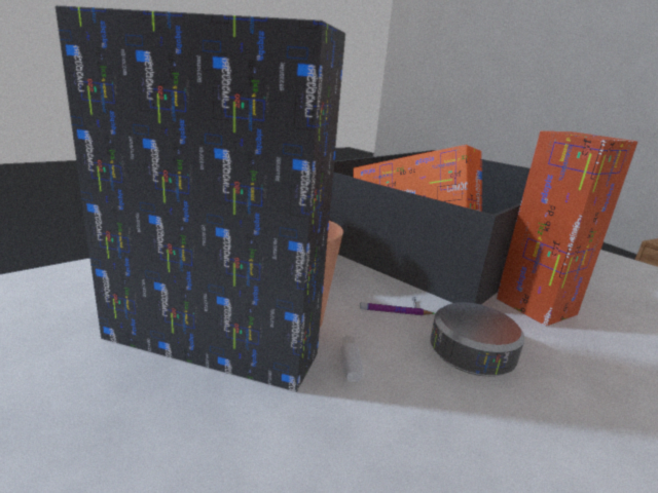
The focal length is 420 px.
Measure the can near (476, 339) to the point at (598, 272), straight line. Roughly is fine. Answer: 40 cm.
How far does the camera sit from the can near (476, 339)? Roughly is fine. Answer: 38 cm.
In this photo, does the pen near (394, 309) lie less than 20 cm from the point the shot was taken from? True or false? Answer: False.
